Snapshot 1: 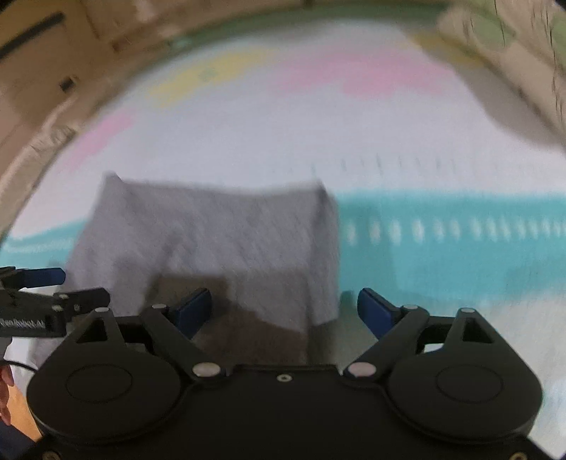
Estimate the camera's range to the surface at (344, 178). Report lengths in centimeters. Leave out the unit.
23.8
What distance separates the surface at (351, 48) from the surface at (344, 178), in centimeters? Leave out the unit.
44.4
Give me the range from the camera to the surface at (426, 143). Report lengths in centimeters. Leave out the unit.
24.6
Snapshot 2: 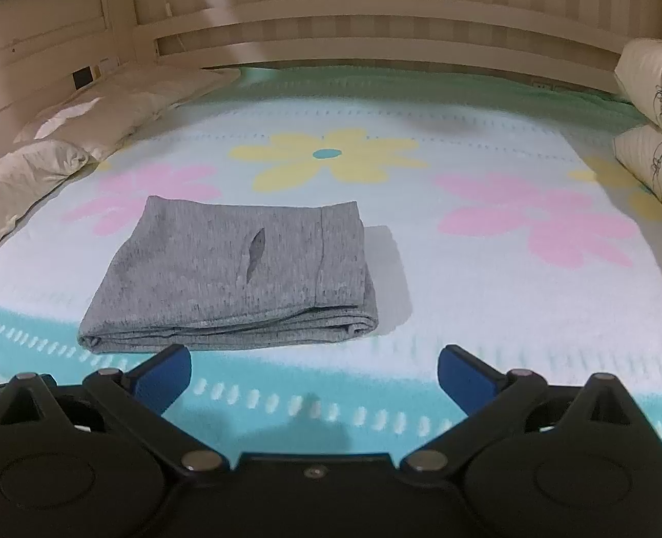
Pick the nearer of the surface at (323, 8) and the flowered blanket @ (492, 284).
flowered blanket @ (492, 284)
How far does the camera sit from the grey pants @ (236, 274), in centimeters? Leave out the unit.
36.7
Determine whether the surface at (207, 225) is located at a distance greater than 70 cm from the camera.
No.
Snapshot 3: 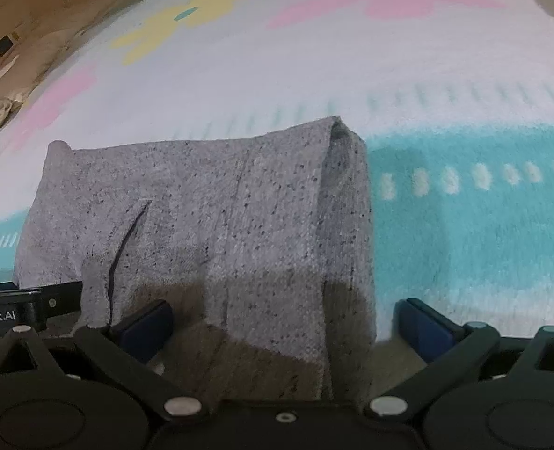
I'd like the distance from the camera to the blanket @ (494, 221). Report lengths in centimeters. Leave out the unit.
15.0
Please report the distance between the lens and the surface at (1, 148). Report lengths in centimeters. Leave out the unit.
56.4
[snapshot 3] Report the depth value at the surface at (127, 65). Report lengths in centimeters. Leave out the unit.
48.2
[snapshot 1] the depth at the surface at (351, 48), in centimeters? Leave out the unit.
46.6
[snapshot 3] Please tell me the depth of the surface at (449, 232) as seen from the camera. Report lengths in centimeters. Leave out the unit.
15.7
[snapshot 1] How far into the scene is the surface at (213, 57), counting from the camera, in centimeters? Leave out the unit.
64.4
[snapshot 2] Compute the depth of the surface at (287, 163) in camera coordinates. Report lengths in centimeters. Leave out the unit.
63.7
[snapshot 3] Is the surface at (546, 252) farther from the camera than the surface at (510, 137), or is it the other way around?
surface at (510, 137)
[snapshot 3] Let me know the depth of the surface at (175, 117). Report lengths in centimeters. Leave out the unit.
31.1
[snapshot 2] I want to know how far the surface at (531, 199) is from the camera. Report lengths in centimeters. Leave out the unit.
51.5
